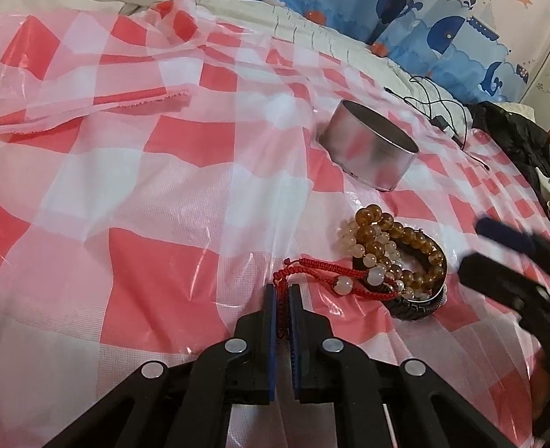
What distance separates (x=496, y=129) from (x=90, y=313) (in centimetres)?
105.8

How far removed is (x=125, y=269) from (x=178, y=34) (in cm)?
34.0

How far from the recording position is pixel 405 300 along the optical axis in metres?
0.14

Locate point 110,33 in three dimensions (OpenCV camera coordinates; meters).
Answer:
(-0.194, -0.225, 0.210)

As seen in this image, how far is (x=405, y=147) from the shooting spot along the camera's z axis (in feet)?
0.87

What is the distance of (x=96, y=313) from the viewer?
82mm

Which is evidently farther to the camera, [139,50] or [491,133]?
[491,133]

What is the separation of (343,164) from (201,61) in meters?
0.17

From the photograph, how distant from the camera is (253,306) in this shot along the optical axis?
0.11 metres

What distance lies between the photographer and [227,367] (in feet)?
0.23

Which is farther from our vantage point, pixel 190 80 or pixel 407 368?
pixel 190 80

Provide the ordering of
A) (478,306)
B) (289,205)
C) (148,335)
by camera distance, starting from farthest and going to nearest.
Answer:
(478,306), (289,205), (148,335)

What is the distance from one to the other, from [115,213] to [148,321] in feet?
0.18

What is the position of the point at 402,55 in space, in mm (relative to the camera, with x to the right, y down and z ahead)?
(476, -632, 774)

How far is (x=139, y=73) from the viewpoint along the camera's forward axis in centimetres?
17.1

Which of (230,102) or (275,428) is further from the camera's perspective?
(230,102)

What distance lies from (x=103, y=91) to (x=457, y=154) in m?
0.54

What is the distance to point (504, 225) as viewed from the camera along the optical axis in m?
0.15

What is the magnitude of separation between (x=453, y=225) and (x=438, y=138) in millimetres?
313

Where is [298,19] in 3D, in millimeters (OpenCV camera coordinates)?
(76, -685, 704)

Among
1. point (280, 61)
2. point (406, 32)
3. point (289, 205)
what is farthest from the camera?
point (406, 32)

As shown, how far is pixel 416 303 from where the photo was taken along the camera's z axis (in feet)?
0.48

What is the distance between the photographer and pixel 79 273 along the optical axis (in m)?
0.09
